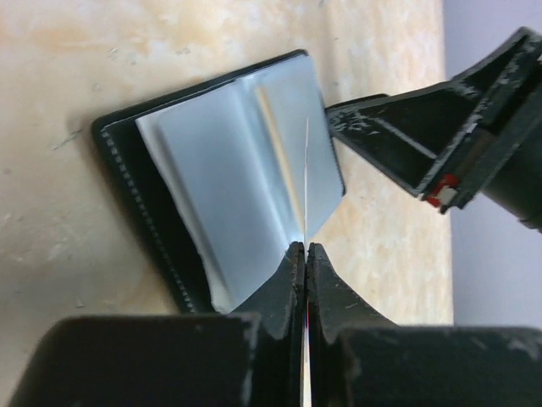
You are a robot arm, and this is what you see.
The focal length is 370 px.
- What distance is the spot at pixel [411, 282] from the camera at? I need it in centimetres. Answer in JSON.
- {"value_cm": 40}
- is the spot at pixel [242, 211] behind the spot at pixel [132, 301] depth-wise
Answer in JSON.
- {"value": true}
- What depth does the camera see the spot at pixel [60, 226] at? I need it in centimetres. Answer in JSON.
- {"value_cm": 12}
